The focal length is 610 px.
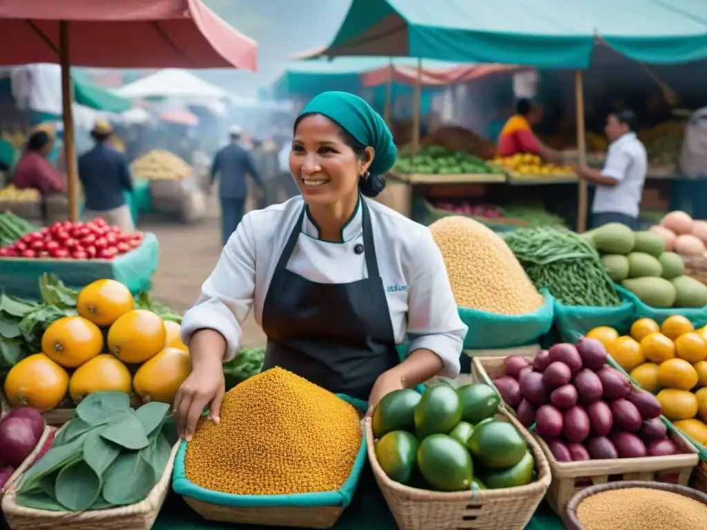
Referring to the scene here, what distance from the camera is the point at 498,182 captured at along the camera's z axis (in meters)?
6.24

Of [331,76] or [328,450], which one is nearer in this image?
[328,450]

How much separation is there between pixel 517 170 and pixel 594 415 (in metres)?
4.91

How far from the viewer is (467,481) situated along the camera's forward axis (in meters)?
1.21

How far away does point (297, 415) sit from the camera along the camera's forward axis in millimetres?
1396

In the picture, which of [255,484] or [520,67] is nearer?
[255,484]

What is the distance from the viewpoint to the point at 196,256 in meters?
8.57

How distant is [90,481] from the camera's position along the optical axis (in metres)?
1.29

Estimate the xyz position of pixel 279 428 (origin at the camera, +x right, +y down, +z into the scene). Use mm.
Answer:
(-166, 366, 1371)

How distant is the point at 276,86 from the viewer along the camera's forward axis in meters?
15.4

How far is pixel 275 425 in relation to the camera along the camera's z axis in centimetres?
138

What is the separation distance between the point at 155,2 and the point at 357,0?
2632mm

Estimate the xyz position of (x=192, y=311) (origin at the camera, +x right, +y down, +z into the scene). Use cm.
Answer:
(-44, 13, 169)

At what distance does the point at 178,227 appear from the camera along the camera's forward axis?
11.3 metres

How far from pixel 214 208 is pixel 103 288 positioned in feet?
42.4

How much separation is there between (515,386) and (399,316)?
42 cm

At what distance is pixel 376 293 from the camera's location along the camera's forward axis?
68.5 inches

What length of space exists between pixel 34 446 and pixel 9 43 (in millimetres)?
4212

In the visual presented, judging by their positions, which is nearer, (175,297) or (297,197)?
(297,197)

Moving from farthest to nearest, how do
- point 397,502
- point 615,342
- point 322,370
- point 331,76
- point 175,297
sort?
point 331,76
point 175,297
point 615,342
point 322,370
point 397,502

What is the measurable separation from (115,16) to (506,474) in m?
2.94

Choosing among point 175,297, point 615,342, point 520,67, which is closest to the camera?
point 615,342

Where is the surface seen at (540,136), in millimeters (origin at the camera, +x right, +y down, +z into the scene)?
(2688, -1843, 8797)
